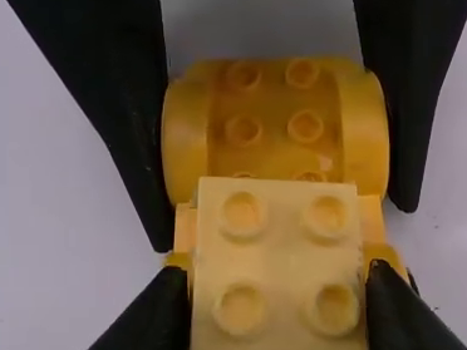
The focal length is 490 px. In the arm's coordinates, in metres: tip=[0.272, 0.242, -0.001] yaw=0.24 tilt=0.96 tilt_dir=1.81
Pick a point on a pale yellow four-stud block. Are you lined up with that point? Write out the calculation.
Pale yellow four-stud block: pixel (285, 238)
Spot straight below the gripper: (274, 292)
Offset right in the image: about 0.002 m
Offset up in the image: about 0.008 m
Image right, in the arm's axes = (cos(yaw), sin(yaw)) = (cos(0.24), sin(0.24)) = (0.971, 0.238)
Image up, in the arm's axes = (-sin(yaw), cos(yaw)) = (-0.238, 0.971)
Move = offset right * image right + offset up * image up = 0.002 * (0.971, 0.238) + 0.008 * (-0.238, 0.971) = (0.000, 0.008) m
Goal = tip + move = (0.272, 0.242) + (0.000, 0.008) = (0.272, 0.250) m
Length of the move = sqrt(0.000^2 + 0.008^2) = 0.008 m
Lined up (within 0.02 m)? 0.008 < 0.02, so yes
